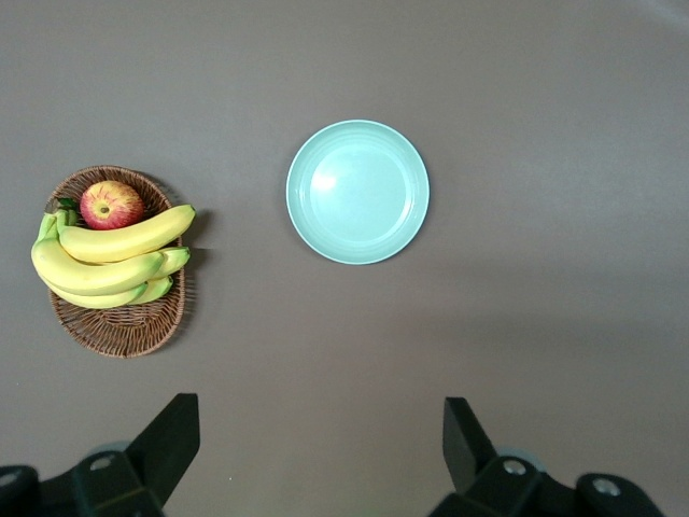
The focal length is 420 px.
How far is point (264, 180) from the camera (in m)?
0.602
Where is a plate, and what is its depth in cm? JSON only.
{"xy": [357, 178], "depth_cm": 59.2}
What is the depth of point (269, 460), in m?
0.663
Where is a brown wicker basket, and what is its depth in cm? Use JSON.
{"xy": [130, 331], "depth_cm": 63.0}
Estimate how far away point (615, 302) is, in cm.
61.0
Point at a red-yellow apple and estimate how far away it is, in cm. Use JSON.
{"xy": [111, 205], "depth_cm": 54.5}
